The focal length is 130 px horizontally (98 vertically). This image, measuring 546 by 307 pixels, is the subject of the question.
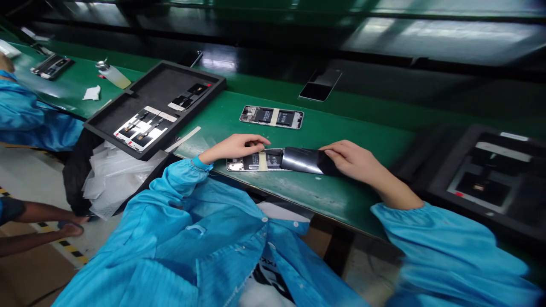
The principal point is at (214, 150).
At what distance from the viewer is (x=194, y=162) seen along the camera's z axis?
302 millimetres

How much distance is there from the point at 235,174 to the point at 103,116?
1.701 ft

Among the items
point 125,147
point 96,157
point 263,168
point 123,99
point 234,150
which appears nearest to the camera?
point 234,150

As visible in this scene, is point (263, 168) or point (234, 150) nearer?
point (234, 150)

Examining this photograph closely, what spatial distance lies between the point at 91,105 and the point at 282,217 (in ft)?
3.05

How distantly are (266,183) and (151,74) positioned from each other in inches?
25.72

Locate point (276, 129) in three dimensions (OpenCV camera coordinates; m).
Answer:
(0.175, -0.078, 0.377)

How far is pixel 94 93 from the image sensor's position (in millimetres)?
544

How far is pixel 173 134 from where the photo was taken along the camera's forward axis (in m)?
0.41

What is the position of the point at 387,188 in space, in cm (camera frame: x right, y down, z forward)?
(31.6, 9.4, 24.3)

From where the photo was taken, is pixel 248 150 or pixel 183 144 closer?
pixel 248 150

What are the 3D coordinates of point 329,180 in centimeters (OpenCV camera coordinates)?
(27.3, 9.7, 31.7)

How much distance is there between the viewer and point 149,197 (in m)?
0.29

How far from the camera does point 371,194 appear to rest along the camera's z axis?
0.983 feet

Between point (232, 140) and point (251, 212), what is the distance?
1.102 ft

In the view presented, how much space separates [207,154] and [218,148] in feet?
0.10

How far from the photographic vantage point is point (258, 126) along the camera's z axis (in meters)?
0.39

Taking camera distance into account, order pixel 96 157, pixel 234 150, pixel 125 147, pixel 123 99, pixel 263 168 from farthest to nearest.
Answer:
pixel 96 157 > pixel 123 99 > pixel 125 147 > pixel 263 168 > pixel 234 150

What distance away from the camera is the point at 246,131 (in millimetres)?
390

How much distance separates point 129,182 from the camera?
530 millimetres

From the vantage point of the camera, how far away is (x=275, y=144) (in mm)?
366

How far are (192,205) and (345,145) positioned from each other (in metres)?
0.49
